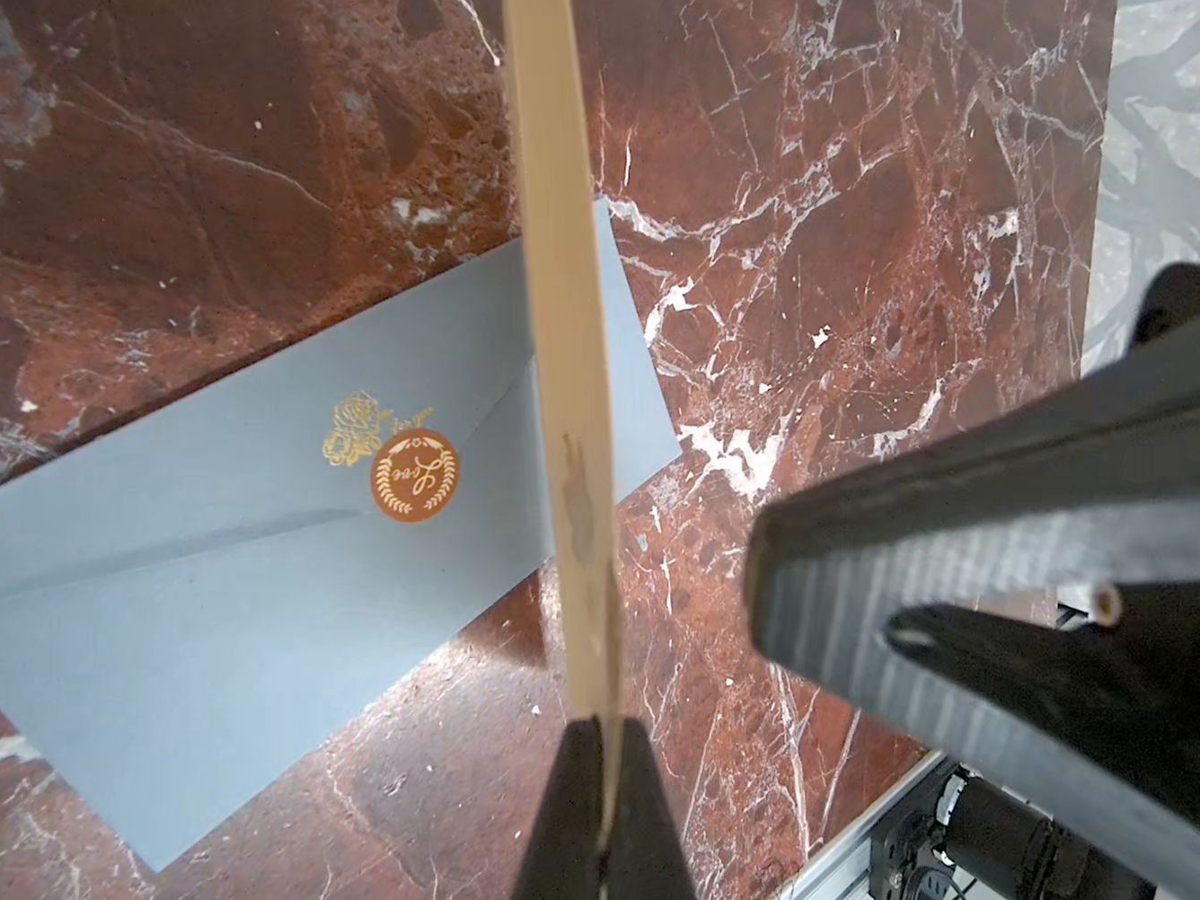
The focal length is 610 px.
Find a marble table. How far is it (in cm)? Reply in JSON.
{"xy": [120, 104], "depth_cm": 15.0}
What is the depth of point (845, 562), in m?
0.067
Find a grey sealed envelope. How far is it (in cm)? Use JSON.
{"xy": [169, 618], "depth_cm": 16.8}
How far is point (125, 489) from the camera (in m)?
0.159
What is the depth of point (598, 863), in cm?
6.9
